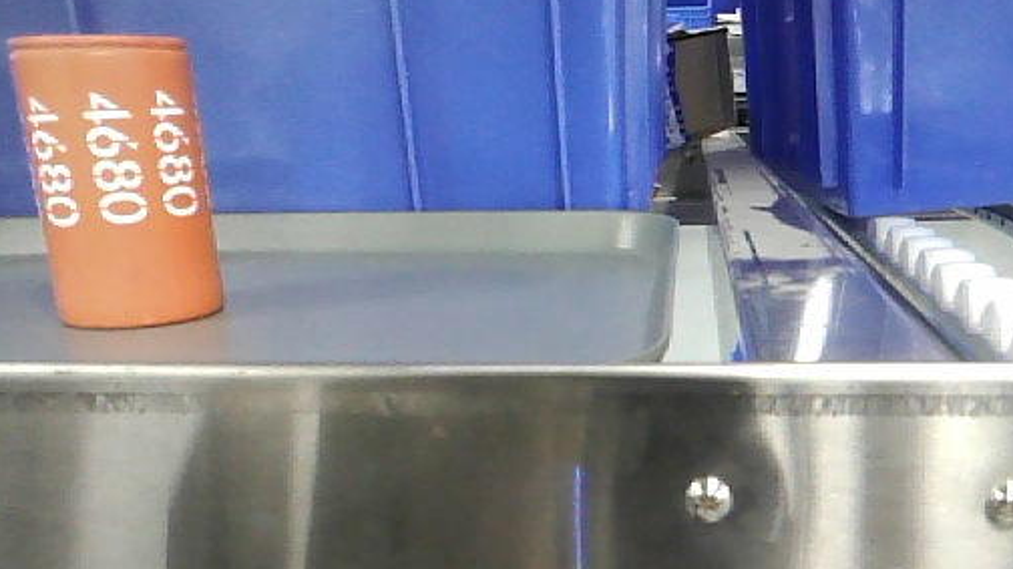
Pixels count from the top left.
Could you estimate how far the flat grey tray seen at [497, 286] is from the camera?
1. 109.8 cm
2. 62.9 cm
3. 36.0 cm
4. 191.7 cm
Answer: 3
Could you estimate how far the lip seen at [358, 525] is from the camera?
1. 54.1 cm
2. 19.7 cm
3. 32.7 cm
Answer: 2
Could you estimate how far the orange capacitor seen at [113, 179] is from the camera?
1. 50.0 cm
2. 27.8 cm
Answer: 2
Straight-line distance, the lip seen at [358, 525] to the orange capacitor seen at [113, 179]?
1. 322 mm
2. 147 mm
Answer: 2
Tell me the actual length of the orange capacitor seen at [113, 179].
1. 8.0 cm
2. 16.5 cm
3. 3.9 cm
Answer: 1
